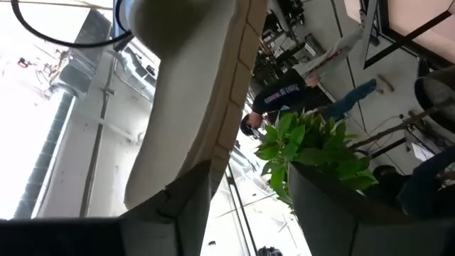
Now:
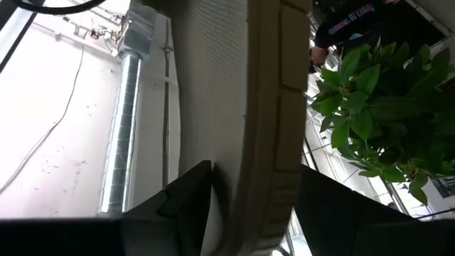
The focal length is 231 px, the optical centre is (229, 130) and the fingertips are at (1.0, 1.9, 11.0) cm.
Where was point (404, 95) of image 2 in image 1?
[321, 149]
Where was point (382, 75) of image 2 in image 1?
[306, 133]
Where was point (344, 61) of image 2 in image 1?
[281, 121]
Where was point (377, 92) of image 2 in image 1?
[303, 146]
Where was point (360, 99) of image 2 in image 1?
[292, 149]
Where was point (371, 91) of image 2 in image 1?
[300, 143]
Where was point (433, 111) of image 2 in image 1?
[339, 160]
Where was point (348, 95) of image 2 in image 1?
[283, 147]
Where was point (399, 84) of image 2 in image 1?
[316, 142]
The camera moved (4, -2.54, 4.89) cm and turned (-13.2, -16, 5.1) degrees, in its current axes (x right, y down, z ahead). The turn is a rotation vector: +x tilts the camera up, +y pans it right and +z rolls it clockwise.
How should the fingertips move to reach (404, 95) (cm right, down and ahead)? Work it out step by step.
Same point in image 1: (321, 149)
Lens distortion: small
Without the rotation = (321, 149) rotated by (13.2, 16, -5.1) degrees = (409, 81)
Disparity in y = 81 - 95 = -14 px
Pixels from centre = 81 - 130 = -49 px
Depth = (focal length × move down - pixels from centre × move ahead) / disparity = (231 × (-2.54) - (-49) × 4.89) / (-14) = (-586.74 - (-239.61)) / (-14) = -347.13 / (-14) = 24.8 cm
Right of the camera ≈ 19.1 cm
Down from the camera ≈ -3.8 cm
Offset = (right, down, depth) - fingertips = (19.1, -3.8, 24.8) - (1.0, 1.9, 11.0) = (18.1, -5.7, 13.8) cm
Between the fingers? no
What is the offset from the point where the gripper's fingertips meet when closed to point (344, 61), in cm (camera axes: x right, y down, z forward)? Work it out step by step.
Same point in image 1: (281, 121)
Lens distortion: small, but the parallax is too slight for a reliable depth
Estimated depth ≈ 29.2 cm
Right of the camera ≈ 14.7 cm
Down from the camera ≈ -8.8 cm
Offset = (right, down, depth) - fingertips = (14.7, -8.8, 29.2) - (1.0, 1.9, 11.0) = (13.7, -10.7, 18.2) cm
Between the fingers? no
